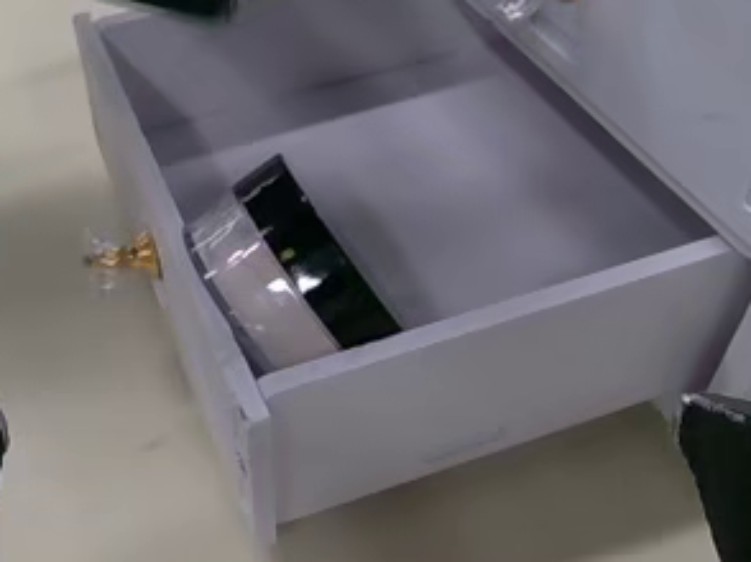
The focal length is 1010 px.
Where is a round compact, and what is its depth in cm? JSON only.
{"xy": [289, 287], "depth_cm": 21.2}
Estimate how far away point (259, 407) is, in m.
0.194
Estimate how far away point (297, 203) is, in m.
0.220
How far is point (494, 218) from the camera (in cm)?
28.8
